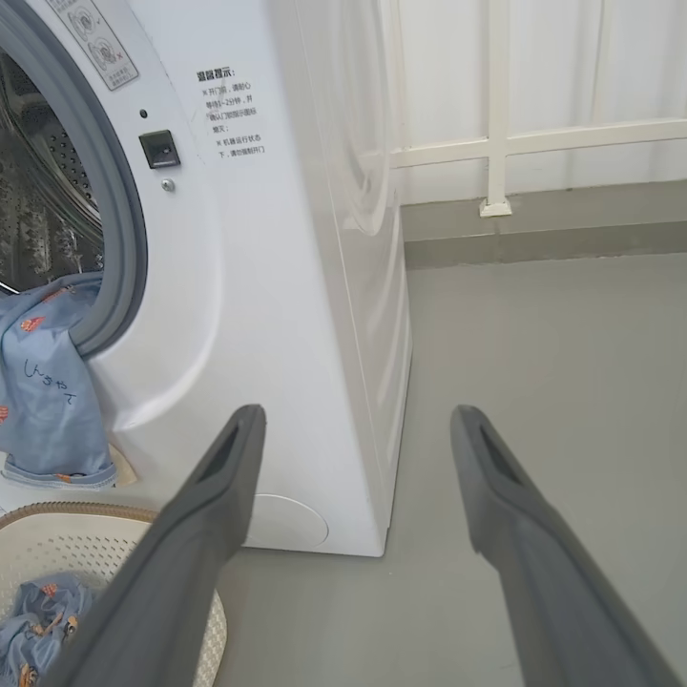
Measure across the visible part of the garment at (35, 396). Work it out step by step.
True span ≈ 18.1 cm
Edges: (27, 291), (42, 486)
Apparent span = √((42 − 27)² + (486 − 291)²) = 196 px
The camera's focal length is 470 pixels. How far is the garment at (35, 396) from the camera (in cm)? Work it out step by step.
Depth = focal length × true span ÷ apparent span = 470 × 18.1 ÷ 196 = 43.4 cm
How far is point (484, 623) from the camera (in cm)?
44.6
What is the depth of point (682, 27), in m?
0.840
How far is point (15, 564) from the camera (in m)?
0.500
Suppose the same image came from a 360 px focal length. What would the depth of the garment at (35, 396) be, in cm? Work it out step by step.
Depth = focal length × true span ÷ apparent span = 360 × 18.1 ÷ 196 = 33.2 cm
